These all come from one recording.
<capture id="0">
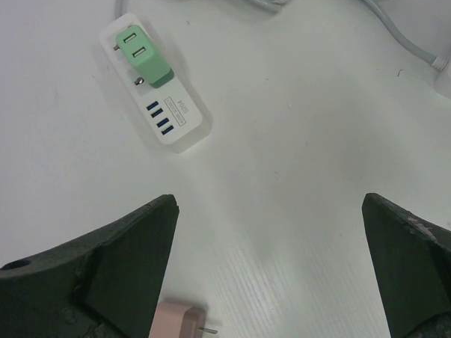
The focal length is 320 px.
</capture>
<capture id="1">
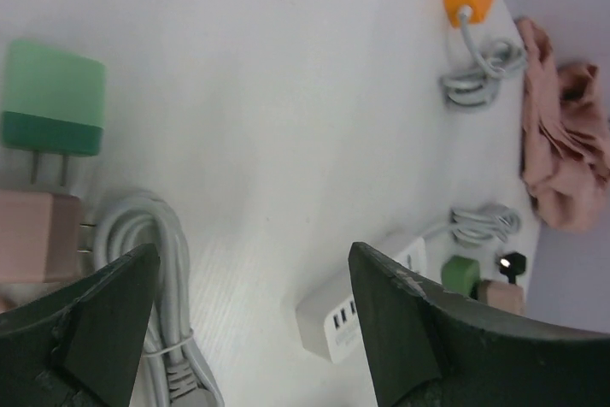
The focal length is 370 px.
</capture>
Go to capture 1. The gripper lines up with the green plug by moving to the left.
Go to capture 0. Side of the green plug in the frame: left.
